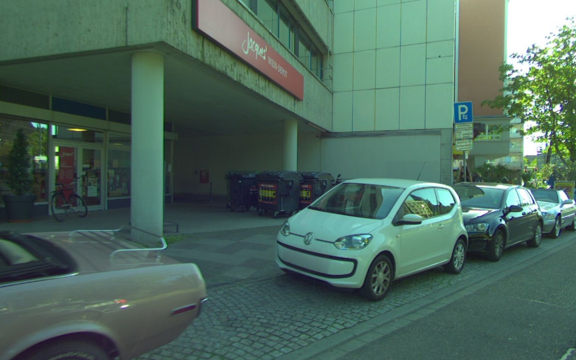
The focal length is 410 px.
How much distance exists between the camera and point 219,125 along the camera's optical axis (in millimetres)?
19109

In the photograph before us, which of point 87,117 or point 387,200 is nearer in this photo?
point 387,200

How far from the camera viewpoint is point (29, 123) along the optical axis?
1549 centimetres

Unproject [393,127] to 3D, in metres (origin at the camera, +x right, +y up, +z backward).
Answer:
(5.07, 2.45, -20.24)

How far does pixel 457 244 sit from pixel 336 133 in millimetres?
14914

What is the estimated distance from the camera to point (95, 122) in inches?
531

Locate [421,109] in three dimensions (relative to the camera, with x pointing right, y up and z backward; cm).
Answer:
(623, 319, -1968)

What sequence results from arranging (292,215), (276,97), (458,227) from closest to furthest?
(292,215)
(458,227)
(276,97)

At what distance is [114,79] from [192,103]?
3.57 meters

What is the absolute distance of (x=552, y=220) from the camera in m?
11.2

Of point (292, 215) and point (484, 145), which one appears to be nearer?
point (292, 215)

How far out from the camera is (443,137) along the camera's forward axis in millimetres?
19324

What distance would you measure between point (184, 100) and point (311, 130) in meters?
9.93

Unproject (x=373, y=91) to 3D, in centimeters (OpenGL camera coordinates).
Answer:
(417, 421, -2062)

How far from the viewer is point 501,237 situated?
8.30 m

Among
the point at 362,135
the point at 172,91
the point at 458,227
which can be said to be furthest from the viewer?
the point at 362,135

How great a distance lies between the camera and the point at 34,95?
11.4 meters

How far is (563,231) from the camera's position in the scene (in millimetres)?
12612

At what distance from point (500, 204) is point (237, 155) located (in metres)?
16.5

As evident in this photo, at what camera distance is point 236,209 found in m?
15.0

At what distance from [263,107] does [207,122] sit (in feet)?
16.6

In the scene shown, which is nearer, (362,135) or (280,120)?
(280,120)

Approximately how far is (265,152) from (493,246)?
1587 centimetres
